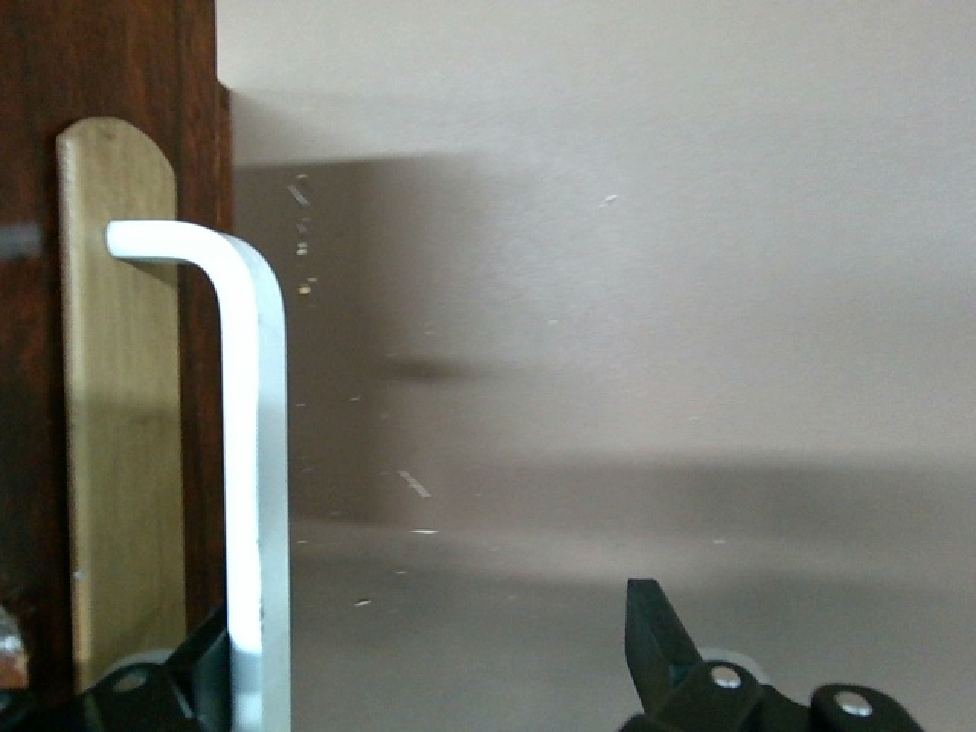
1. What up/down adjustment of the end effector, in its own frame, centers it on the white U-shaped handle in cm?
up 8.2
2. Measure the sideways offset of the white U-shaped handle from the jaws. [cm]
left 3.6
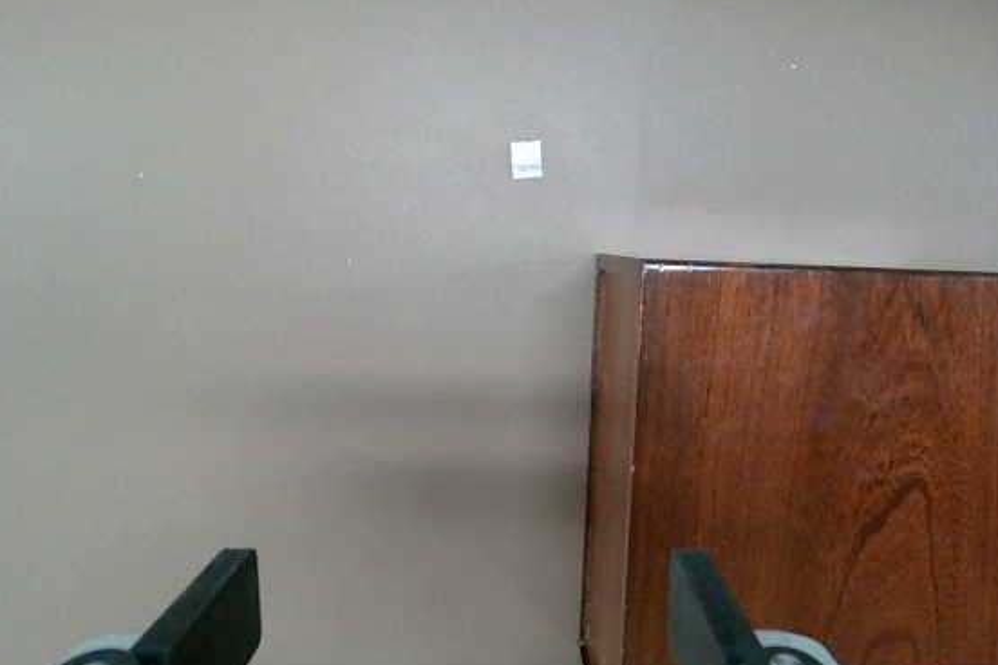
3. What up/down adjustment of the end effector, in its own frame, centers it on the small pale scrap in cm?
up 15.3
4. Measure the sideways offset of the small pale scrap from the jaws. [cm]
right 2.3
